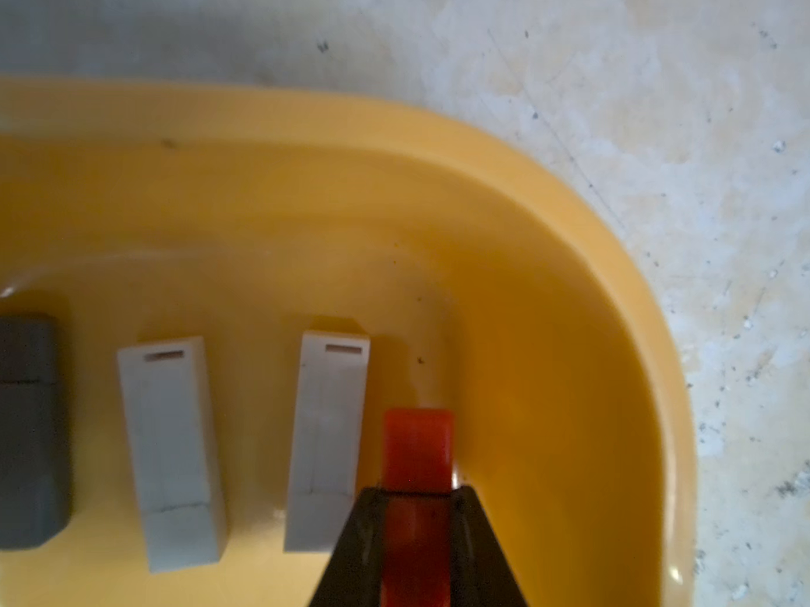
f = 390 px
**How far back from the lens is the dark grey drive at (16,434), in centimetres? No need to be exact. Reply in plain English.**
Along the camera's viewing axis, the dark grey drive at (16,434) is 10 centimetres out.

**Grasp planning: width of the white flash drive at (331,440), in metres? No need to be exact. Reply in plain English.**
From the image, the width of the white flash drive at (331,440) is estimated at 0.02 metres.

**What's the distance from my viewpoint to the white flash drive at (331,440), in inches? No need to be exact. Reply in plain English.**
In this image, the depth of the white flash drive at (331,440) is roughly 4 inches.

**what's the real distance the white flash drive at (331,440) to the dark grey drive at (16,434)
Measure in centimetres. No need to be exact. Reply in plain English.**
The real-world distance between the white flash drive at (331,440) and the dark grey drive at (16,434) is approximately 8 centimetres.

